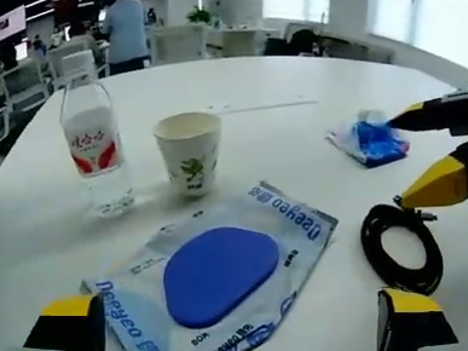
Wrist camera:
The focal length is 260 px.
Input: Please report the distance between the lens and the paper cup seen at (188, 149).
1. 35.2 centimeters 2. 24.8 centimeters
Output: 2
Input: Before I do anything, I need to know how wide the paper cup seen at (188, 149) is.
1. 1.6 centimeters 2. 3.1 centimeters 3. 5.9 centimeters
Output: 3
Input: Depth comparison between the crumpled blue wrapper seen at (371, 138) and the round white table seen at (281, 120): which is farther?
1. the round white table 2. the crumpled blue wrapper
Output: 1
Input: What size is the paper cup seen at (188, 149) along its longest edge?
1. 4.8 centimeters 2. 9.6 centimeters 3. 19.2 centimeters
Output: 2
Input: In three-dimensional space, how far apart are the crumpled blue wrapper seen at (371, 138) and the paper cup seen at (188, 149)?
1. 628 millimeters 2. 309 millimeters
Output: 2
